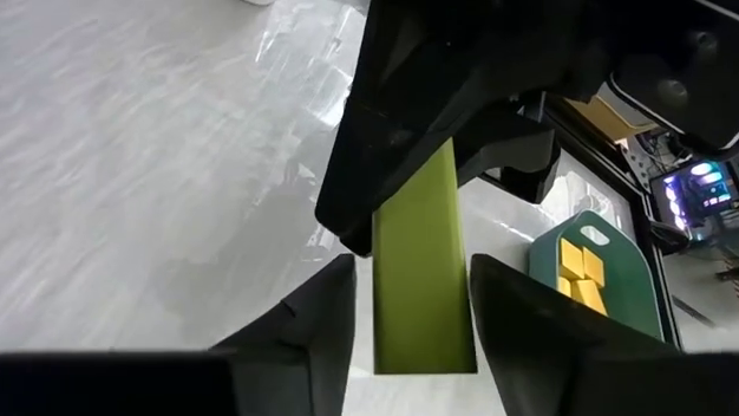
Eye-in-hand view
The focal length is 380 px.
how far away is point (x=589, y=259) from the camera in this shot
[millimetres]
360 millimetres.
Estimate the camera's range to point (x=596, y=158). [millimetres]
524 millimetres.
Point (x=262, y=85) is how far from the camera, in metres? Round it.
0.28 metres.
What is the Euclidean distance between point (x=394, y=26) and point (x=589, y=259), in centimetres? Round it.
34 centimetres.
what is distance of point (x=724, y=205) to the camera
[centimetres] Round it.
245 centimetres.
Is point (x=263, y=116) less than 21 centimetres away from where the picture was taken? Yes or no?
No.
